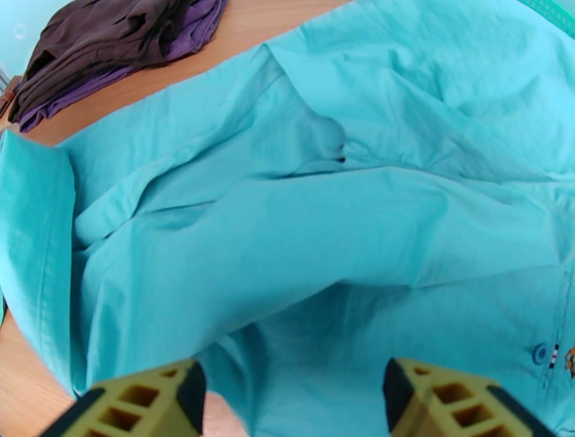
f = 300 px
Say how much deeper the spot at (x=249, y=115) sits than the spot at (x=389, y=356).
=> about 4.5 centimeters
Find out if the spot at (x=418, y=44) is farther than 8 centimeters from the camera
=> yes
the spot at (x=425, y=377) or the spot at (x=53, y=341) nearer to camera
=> the spot at (x=425, y=377)
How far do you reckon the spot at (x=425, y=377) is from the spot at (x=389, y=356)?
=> about 9.7 centimeters
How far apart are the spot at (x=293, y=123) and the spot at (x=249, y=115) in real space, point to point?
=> about 3.8 centimeters
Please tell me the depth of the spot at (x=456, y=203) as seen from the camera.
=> about 16.8 centimeters
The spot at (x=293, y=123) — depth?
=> about 19.2 centimeters
